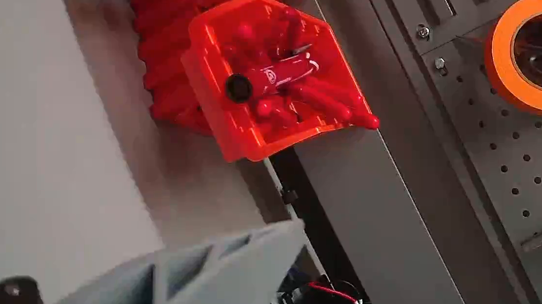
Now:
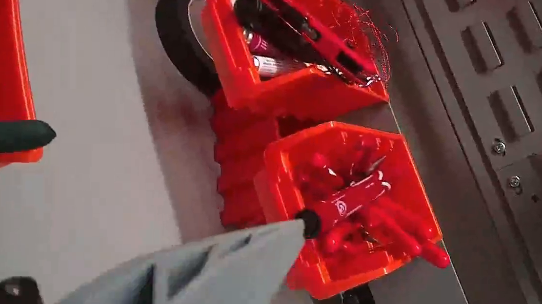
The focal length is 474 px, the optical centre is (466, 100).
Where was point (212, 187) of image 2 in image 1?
[139, 85]
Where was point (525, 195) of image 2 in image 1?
[450, 76]
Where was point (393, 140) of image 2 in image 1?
[318, 25]
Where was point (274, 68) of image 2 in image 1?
out of view
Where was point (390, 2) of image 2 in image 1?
out of view
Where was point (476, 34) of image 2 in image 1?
out of view
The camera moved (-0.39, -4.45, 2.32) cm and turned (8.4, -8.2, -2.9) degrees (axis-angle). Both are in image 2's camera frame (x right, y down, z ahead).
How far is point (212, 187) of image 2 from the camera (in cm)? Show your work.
Same point in image 1: (139, 85)
Lens distortion: too large to triangulate
Estimated depth ≈ 39.7 cm
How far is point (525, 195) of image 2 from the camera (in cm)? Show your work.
Same point in image 1: (450, 76)
Lens distortion: small
With the camera's turn undone = (450, 76) rotated by (-8.4, 8.2, 2.9) degrees = (518, 147)
Parallax in y = 147 - 195 = -48 px
Pixels from centre = 147 - 100 = 47 px
Depth = (focal length * move down - pixels from centre * move ahead) / parallax = (474 * (-4.45) - 47 * 2.32) / (-48) = (-2109.3 - 109.04) / (-48) = -2218.34 / (-48) = 46.2 cm
